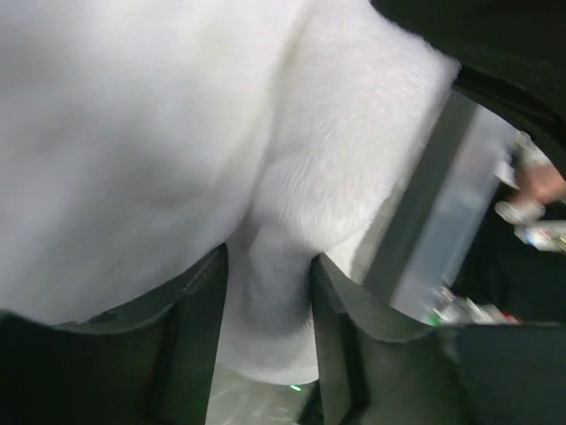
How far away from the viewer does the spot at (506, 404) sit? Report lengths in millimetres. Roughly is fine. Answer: 29
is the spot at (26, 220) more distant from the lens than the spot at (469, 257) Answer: No
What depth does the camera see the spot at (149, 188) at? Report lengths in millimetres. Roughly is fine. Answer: 118
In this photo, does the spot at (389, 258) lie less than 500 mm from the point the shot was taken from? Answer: Yes
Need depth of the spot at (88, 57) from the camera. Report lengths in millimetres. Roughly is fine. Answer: 91
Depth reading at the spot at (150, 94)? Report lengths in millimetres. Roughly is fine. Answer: 106
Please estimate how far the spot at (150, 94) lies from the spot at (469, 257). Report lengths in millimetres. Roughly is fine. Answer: 1062
